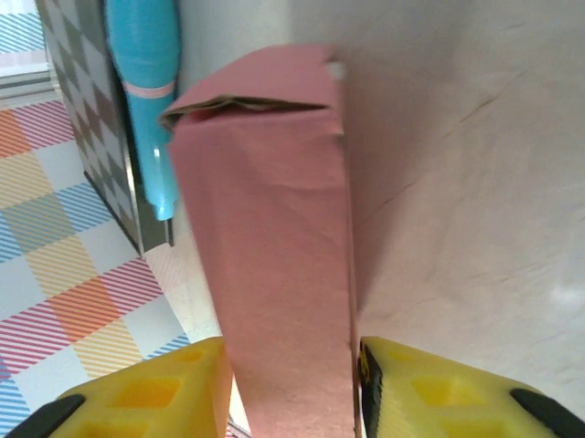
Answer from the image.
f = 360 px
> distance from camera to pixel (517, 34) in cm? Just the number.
10.9
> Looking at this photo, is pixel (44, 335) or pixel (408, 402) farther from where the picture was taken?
pixel (44, 335)
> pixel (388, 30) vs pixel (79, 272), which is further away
pixel (79, 272)
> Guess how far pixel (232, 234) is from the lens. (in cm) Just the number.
6.2
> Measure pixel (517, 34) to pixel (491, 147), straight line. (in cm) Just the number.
3.6
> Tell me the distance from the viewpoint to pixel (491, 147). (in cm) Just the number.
12.8
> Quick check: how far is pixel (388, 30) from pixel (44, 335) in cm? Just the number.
69.4
